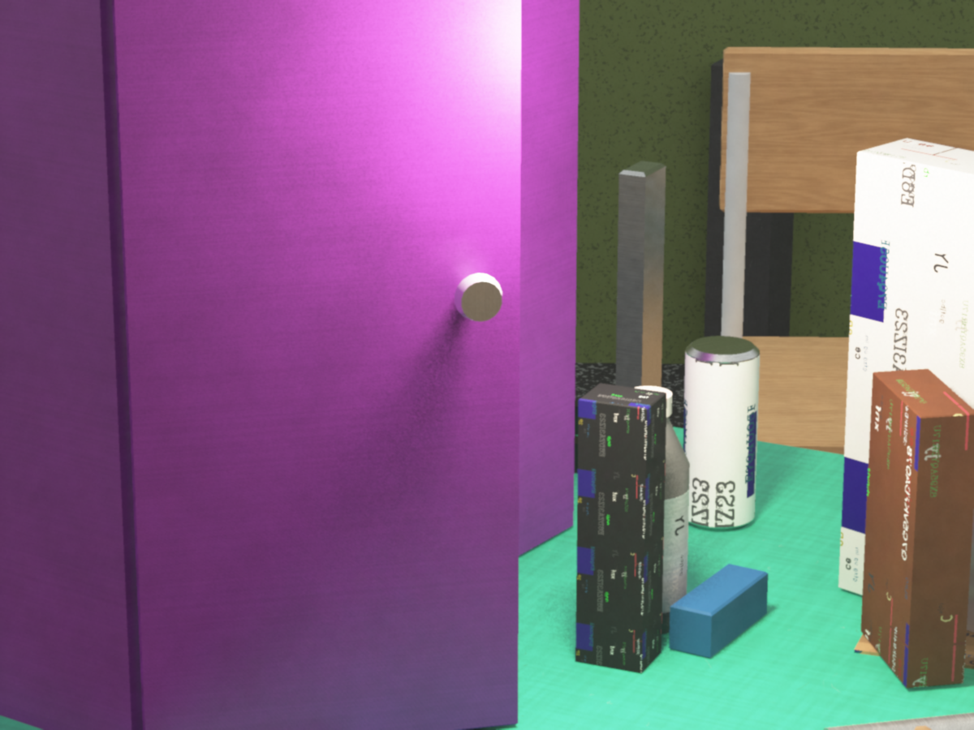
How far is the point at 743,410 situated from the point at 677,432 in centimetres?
23.5

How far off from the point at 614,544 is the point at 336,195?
0.323m

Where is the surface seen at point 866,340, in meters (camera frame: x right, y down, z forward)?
(0.250, -0.016, 1.798)

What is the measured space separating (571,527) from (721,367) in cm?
16.4

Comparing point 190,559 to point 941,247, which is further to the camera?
point 941,247

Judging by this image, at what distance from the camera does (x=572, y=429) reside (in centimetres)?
194.8

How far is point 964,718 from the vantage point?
161.2 centimetres

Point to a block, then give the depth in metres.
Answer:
(718, 611), 1.754 metres

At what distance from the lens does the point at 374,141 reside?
152.7cm

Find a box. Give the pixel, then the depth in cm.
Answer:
(918, 527), 167.5 cm

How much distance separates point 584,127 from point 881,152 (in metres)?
3.125

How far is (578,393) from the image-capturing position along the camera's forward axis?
190.67 inches

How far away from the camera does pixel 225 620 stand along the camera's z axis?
159.5 cm

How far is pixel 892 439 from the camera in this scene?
67.15 inches

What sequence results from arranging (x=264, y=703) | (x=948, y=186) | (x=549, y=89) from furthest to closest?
(x=549, y=89) → (x=948, y=186) → (x=264, y=703)

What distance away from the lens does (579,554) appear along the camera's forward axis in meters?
1.728

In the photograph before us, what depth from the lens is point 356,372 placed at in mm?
1567

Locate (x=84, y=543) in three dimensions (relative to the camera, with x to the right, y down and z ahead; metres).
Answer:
(-0.235, 0.105, 1.595)

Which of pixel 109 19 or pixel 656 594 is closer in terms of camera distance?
pixel 109 19
